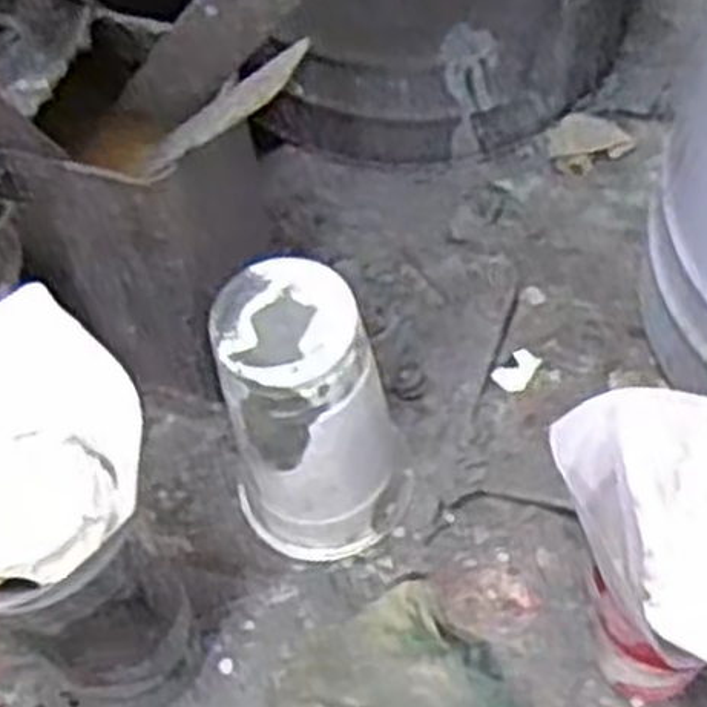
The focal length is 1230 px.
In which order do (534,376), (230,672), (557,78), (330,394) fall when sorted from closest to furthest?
1. (330,394)
2. (230,672)
3. (534,376)
4. (557,78)

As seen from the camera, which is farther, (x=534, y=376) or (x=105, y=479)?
(x=534, y=376)

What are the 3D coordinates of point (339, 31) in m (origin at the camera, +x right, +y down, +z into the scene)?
(-0.007, -0.175, 0.693)

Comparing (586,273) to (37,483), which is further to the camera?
(586,273)

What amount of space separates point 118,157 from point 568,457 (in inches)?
10.17

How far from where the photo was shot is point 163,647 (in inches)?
21.50

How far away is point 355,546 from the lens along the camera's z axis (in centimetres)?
62.6

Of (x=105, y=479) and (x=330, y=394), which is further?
(x=330, y=394)

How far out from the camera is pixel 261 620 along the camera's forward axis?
600 mm

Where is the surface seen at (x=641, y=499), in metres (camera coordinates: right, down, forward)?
(0.124, 0.063, 0.523)

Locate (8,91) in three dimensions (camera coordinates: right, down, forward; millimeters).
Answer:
(-153, -115, 560)

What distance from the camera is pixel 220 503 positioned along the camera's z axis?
653 mm

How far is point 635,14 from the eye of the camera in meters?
0.821

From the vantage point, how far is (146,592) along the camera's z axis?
51.4 centimetres

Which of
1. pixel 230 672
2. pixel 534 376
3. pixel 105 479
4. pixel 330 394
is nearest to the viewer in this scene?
pixel 105 479

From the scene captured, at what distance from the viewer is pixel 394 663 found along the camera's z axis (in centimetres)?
56.1

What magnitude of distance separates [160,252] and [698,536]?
0.898ft

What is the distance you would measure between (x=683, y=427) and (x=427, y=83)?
292 mm

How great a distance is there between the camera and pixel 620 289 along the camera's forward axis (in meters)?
0.698

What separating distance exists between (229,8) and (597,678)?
34.6 cm

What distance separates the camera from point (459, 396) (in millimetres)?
663

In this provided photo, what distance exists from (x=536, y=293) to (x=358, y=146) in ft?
0.506

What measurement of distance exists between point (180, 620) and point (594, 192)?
1.188ft
